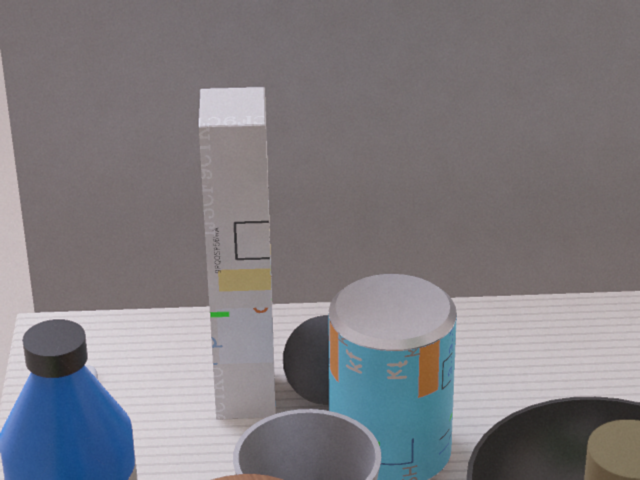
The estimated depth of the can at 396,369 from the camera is 926 mm.
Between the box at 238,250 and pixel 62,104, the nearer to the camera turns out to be the box at 238,250.
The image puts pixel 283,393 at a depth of 1057 mm.
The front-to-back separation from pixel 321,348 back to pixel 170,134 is 199 mm.
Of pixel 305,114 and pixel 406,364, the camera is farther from pixel 305,114.
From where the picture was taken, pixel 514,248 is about 1280 mm away.
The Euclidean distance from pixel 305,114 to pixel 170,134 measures 101 mm.
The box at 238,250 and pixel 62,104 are 286 mm apart.
